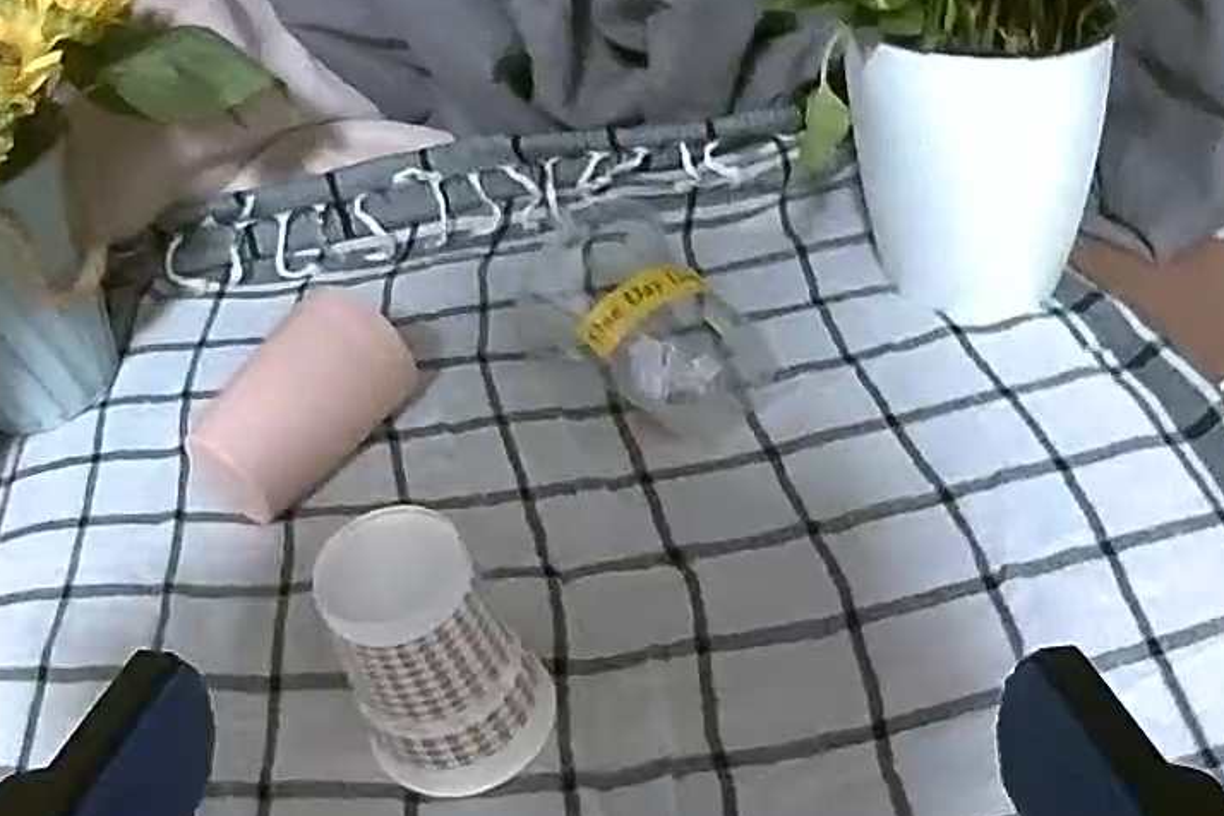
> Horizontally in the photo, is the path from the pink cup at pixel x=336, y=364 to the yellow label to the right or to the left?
right
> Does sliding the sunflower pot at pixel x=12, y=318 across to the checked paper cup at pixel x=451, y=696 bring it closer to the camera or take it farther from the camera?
closer
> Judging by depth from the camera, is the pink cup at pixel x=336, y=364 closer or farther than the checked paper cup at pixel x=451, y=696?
farther
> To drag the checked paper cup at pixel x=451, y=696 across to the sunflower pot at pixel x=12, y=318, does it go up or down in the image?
up
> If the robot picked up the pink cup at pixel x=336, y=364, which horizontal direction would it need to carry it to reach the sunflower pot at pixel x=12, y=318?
left
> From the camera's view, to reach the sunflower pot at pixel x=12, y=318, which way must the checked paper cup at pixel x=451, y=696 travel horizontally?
left
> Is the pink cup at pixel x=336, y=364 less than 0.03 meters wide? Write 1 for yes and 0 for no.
0
